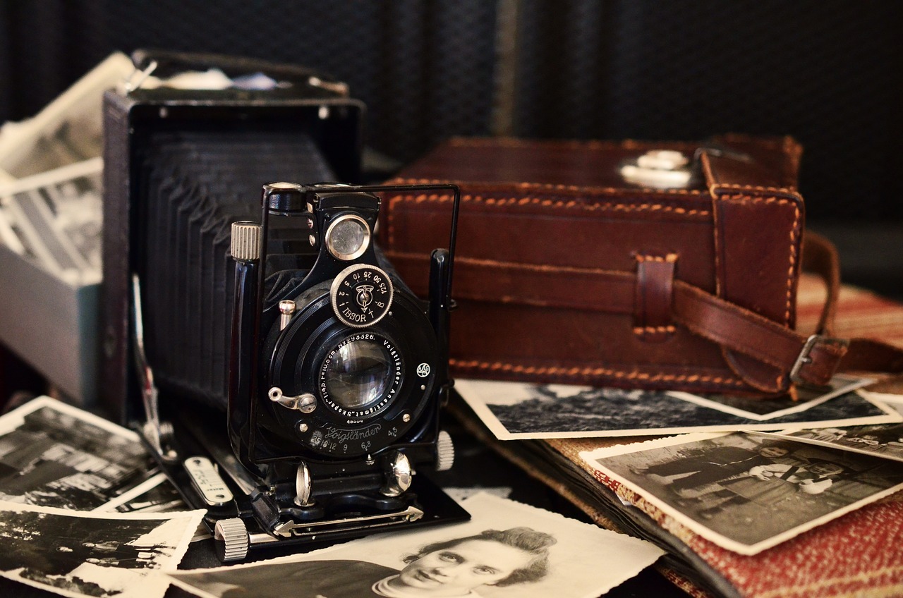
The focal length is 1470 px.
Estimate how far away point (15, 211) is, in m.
0.55
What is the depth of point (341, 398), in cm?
40.6
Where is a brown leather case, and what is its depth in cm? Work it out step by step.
Position in the image: (615, 262)
Opposite edges: (380, 233), (842, 345)
Size in pixels = √((842 - 380)² + (345 - 233)²) = 475 px
Actual size ≈ 15.9 cm
Distance from the camera = focal length · actual size / size in pixels = 1470 · 15.9 / 475 = 49.2 cm
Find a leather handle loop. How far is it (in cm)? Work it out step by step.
Position in the image: (826, 272)
Opposite edges: (816, 233), (832, 335)
Size in pixels = √((832 - 816)² + (335 - 233)²) = 103 px
Actual size ≈ 3.9 cm
Distance from the camera = focal length · actual size / size in pixels = 1470 · 3.9 / 103 = 55.7 cm
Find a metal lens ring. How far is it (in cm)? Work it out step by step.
Position in the image: (360, 375)
Opposite edges: (331, 407), (389, 341)
Size in pixels = √((389 - 331)² + (407 - 341)²) = 88 px
Actual size ≈ 2.4 cm
Distance from the camera = focal length · actual size / size in pixels = 1470 · 2.4 / 88 = 40.1 cm
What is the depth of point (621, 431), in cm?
45.0
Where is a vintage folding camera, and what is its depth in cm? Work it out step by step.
Position in the image: (267, 317)
Opposite edges: (206, 57), (347, 534)
Size in pixels = √((347 - 206)² + (534 - 57)²) = 497 px
Actual size ≈ 14.4 cm
Distance from the camera = focal length · actual size / size in pixels = 1470 · 14.4 / 497 = 42.6 cm
